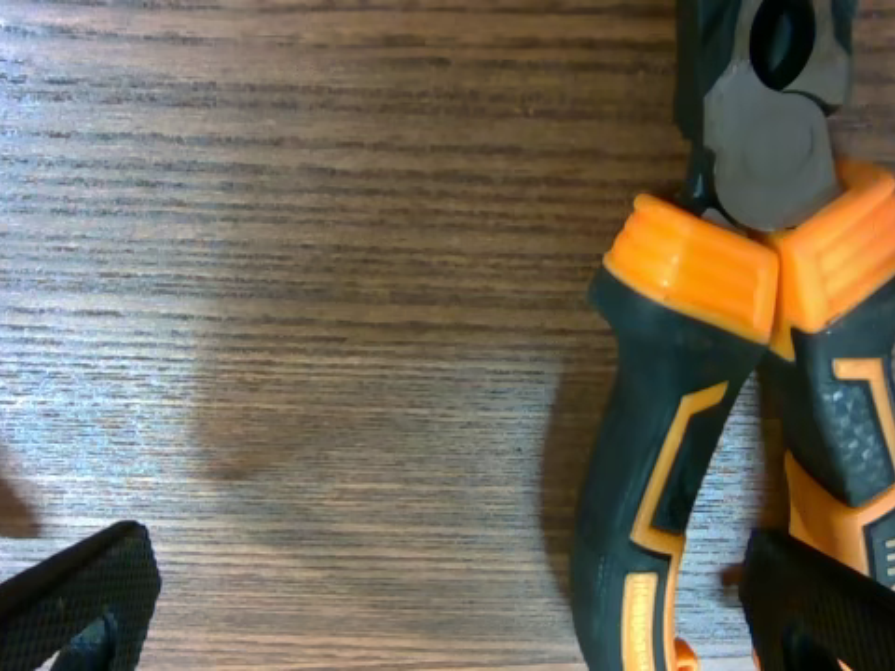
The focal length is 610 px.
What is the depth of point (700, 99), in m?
0.07
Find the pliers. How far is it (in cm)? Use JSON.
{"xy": [763, 276], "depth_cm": 7.3}
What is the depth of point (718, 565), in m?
0.12
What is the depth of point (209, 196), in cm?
8.5
